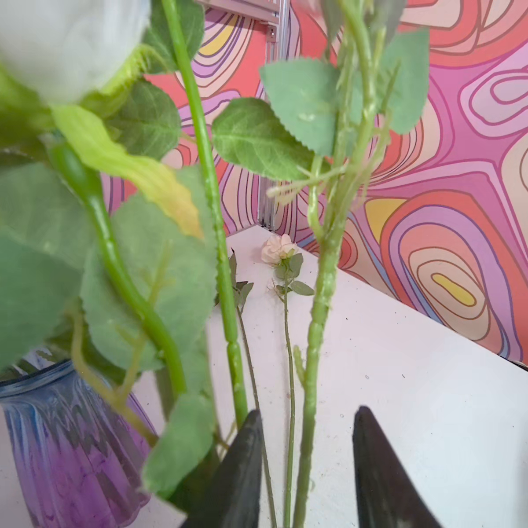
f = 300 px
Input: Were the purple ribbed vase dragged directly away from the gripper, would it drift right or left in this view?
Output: left
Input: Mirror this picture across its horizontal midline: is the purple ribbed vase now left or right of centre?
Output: left
